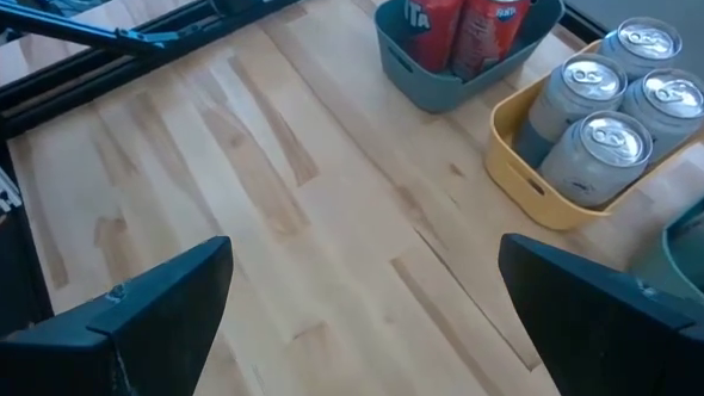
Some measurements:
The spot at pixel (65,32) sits 0.434 m from the camera.
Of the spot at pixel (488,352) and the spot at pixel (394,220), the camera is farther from the spot at pixel (394,220).
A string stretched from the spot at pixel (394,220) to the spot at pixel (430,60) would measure 0.203 m.
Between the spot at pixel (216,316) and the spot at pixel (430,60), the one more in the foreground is the spot at pixel (216,316).
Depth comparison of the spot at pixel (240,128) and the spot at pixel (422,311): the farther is the spot at pixel (240,128).
